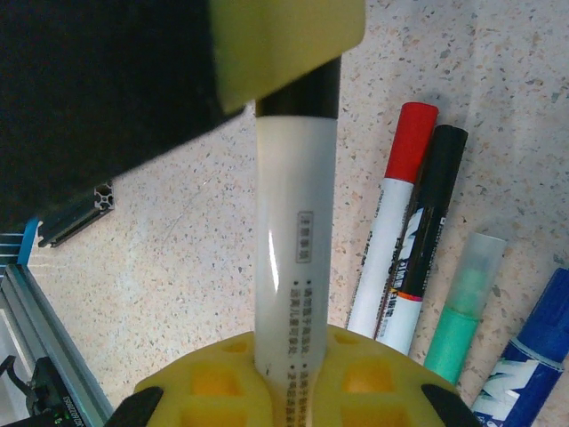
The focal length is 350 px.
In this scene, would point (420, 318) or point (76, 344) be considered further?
point (76, 344)

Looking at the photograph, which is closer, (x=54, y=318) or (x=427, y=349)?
(x=427, y=349)

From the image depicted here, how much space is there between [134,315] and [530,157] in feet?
1.06

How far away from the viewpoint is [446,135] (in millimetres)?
159

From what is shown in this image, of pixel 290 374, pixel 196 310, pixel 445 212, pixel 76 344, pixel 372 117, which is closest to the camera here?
pixel 290 374

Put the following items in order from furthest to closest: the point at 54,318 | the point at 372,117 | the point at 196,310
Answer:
the point at 54,318
the point at 196,310
the point at 372,117

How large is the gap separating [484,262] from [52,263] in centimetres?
49.2

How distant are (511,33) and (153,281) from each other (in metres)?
0.30

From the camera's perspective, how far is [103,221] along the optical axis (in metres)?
0.37

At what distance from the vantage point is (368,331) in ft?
0.57

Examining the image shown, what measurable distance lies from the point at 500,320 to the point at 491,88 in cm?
10.6

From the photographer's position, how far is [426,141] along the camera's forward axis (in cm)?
16.5

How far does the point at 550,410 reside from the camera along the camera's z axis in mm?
138

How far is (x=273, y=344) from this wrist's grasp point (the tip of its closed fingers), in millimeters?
28

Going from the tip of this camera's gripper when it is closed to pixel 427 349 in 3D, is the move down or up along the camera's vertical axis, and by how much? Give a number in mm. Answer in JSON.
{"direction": "down", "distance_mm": 29}

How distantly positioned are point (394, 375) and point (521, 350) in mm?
98

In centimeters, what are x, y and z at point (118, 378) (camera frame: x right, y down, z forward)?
(-15.9, 15.4, 32.8)

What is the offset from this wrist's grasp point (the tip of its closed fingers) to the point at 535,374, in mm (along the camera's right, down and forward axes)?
(91, 24, 34)

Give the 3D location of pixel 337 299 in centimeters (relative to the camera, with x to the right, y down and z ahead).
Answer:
(2.9, 4.7, 19.8)

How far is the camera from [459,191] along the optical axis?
165 mm

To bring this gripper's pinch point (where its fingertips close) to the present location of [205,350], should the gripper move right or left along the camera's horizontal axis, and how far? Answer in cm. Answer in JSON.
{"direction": "left", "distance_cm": 1.9}

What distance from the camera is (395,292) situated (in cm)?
16.4

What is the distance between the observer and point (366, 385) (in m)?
0.07

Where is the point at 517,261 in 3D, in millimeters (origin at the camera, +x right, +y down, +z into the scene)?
(100, 19, 148)

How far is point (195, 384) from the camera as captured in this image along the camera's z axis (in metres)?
0.06

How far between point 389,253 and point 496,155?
0.215 feet
